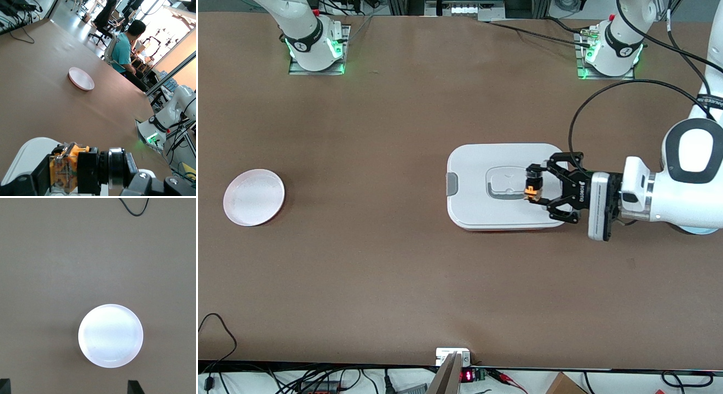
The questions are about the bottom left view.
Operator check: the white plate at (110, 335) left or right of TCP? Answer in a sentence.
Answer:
To center on the white plate at (110, 335), the arm must translate right.
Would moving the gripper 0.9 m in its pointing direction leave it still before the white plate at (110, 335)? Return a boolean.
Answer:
False
